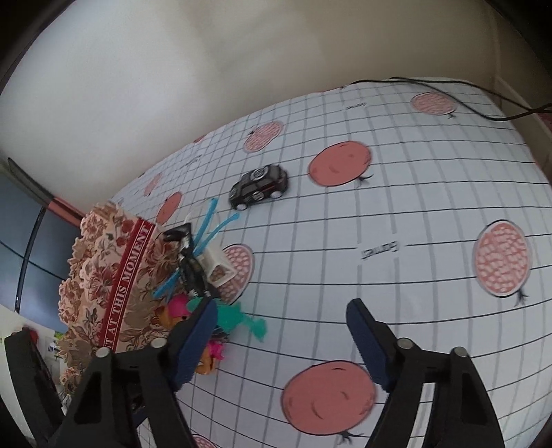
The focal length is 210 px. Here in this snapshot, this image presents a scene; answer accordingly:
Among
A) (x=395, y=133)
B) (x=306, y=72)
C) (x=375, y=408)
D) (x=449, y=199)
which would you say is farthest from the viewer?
(x=306, y=72)

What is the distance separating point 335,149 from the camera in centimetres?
21.6

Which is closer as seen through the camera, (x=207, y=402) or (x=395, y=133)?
(x=207, y=402)

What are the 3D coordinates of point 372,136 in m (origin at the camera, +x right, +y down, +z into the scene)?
(0.105, -0.119, 0.201)

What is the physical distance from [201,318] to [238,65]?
42.6 cm

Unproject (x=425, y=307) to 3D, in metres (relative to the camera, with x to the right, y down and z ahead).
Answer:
(0.101, 0.046, 0.117)

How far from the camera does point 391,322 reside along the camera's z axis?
0.125 m

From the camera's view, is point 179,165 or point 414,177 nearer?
point 414,177

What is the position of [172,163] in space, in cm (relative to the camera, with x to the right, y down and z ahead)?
(-25.6, -18.9, 43.6)

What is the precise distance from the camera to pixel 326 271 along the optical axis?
16.5 cm

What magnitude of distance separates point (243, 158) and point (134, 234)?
18.8 cm

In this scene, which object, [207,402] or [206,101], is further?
[206,101]

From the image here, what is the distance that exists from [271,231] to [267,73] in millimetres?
325

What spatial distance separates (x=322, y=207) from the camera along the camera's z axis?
0.192m

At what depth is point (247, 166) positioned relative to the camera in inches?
10.86

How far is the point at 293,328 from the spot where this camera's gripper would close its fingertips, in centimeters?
4.2

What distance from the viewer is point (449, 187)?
139 mm

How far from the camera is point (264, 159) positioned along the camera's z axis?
266 millimetres

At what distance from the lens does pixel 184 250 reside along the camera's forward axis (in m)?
0.160

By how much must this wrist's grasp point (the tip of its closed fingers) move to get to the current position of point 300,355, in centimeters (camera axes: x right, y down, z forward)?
(1.5, 4.9, 1.5)

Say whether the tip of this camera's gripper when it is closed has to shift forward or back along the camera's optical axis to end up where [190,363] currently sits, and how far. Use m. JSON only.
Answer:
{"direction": "back", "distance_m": 0.055}

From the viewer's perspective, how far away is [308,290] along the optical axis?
16.4 centimetres

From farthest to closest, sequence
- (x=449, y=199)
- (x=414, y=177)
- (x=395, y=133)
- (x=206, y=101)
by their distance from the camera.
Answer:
(x=206, y=101) → (x=395, y=133) → (x=414, y=177) → (x=449, y=199)

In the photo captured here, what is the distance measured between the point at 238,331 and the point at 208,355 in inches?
1.41

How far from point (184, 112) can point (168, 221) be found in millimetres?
288

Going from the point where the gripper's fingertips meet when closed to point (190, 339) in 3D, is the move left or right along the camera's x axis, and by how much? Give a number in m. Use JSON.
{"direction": "left", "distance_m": 0.039}

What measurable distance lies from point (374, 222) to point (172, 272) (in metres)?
0.201
